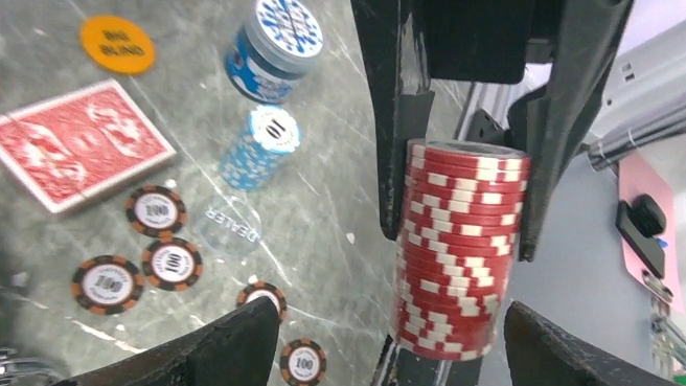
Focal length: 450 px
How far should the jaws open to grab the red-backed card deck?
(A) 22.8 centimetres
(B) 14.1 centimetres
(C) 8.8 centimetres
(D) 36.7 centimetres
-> (C) 8.8 centimetres
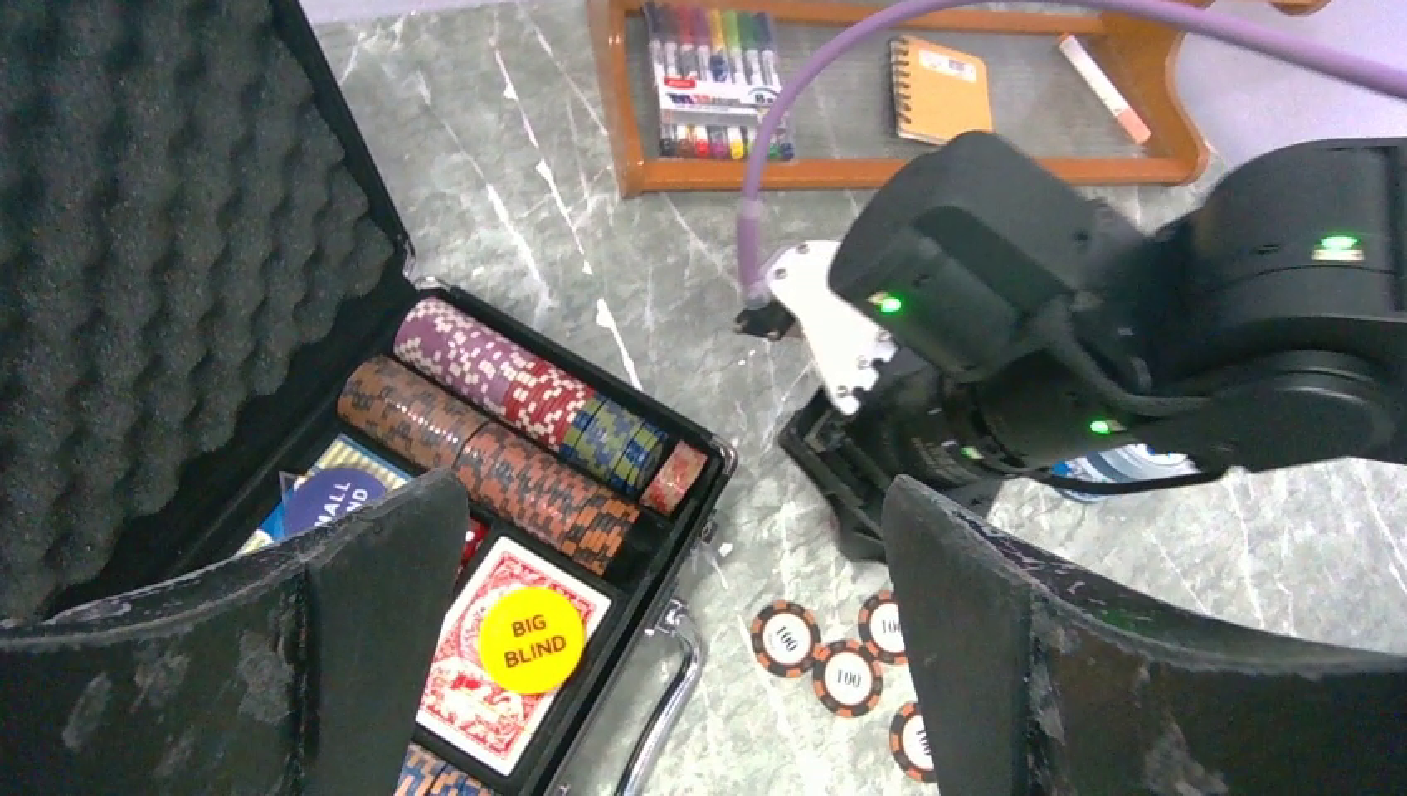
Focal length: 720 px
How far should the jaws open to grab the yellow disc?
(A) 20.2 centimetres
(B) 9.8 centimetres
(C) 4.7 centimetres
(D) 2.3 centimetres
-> (C) 4.7 centimetres
